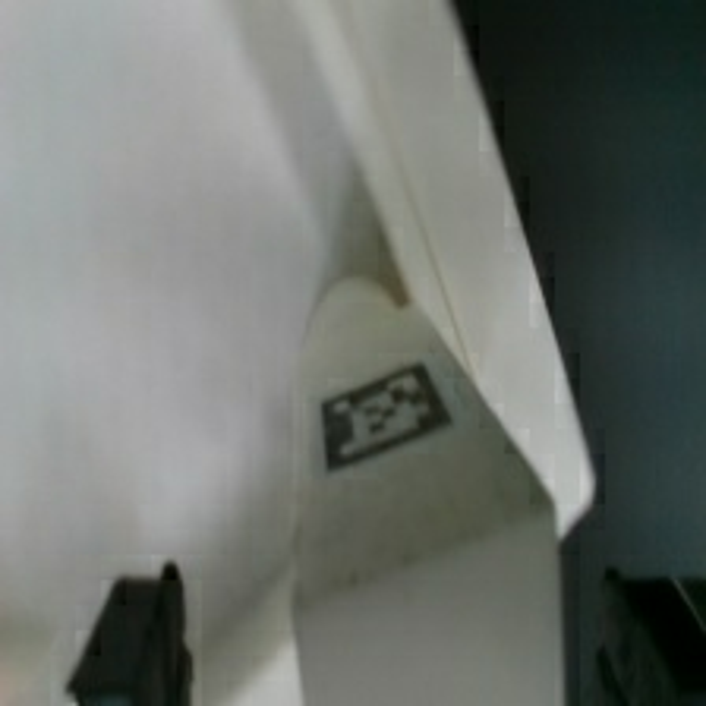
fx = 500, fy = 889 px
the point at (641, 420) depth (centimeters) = 16.6
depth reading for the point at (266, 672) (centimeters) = 13.5
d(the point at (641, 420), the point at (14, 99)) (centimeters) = 19.3
